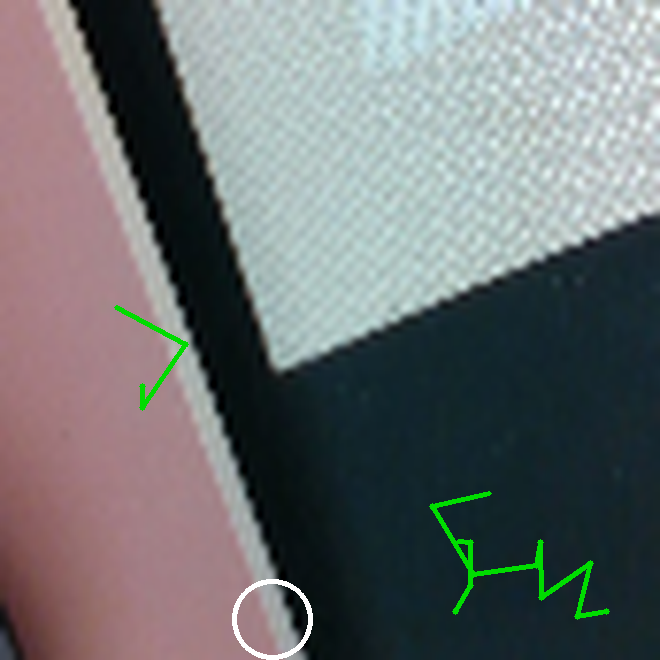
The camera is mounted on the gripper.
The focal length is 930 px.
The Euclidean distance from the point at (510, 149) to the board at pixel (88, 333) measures 10 cm.
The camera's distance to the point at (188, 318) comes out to 22 cm.
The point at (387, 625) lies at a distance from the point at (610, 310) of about 9 cm.
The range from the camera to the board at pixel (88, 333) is 21 cm.
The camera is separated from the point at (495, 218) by 21 cm.
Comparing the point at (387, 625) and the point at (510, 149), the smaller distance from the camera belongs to the point at (510, 149).
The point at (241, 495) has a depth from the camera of 23 cm.
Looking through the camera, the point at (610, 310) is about 22 cm away.
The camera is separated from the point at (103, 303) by 21 cm.
